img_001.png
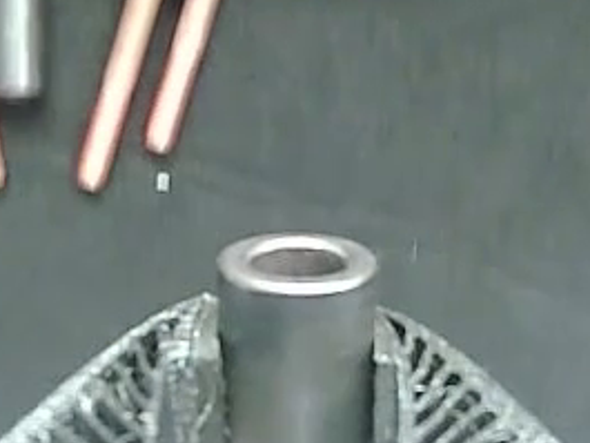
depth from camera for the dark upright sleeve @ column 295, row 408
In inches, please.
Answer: Approx. 4.8in
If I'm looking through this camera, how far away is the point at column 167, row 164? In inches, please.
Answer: Approx. 12.4in
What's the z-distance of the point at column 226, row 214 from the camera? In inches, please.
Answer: Approx. 12.4in
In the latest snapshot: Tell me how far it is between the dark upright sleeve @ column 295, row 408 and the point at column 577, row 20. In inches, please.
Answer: Approx. 9.1in
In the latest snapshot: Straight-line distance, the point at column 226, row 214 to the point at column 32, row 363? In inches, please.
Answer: Approx. 2.9in
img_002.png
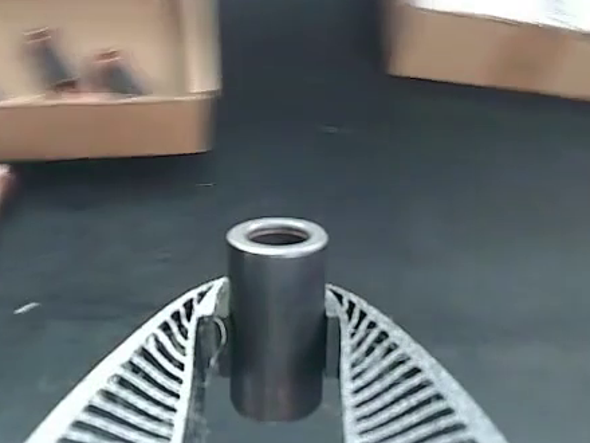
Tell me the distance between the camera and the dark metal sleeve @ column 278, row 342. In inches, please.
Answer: Approx. 4.8in
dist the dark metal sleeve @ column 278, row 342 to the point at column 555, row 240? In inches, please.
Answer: Approx. 9.8in
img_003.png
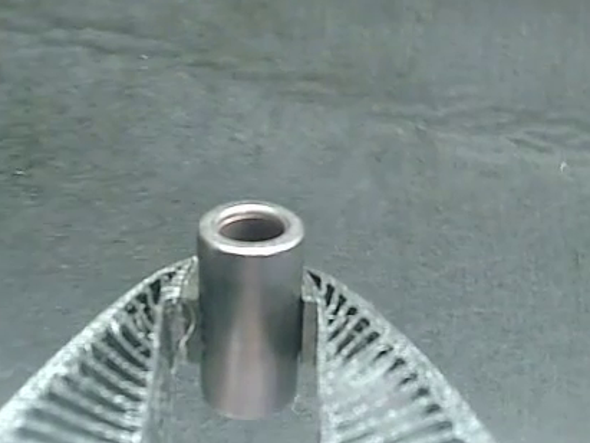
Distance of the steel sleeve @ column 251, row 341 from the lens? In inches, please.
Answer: Approx. 4.7in
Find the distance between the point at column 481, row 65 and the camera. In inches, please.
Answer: Approx. 11.3in
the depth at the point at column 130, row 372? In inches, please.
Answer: Approx. 3.9in
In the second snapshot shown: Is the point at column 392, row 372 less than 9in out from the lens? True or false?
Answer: True
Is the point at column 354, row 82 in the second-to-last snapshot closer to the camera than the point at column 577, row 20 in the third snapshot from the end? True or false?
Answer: False
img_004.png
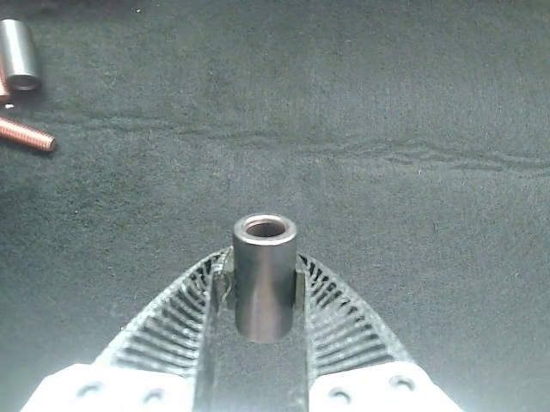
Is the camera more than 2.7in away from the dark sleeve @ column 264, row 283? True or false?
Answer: True
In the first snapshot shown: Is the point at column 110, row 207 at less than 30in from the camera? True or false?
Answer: True
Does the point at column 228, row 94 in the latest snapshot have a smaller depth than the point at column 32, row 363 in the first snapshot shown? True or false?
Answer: True
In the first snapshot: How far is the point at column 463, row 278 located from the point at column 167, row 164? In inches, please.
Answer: Approx. 3.9in
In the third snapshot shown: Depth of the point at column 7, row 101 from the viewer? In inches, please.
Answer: Approx. 9.1in
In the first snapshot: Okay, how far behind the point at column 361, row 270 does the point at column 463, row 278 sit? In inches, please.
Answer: Approx. 7.5in
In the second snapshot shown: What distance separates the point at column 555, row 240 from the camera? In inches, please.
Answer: Approx. 12.9in
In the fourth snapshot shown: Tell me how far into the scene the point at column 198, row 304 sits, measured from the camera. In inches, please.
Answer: Approx. 4.0in
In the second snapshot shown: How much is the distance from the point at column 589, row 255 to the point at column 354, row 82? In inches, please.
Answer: Approx. 7.0in
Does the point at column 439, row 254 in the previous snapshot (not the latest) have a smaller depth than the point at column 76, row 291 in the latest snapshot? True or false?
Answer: False
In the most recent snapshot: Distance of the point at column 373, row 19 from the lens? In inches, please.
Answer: Approx. 11.8in
